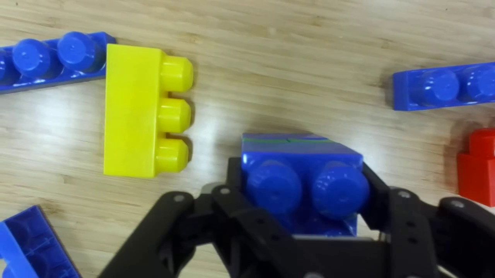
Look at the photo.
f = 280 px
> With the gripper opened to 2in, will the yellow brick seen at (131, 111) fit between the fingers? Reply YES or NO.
NO
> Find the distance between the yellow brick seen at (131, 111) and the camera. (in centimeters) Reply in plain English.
The yellow brick seen at (131, 111) has a depth from the camera of 21.1cm.
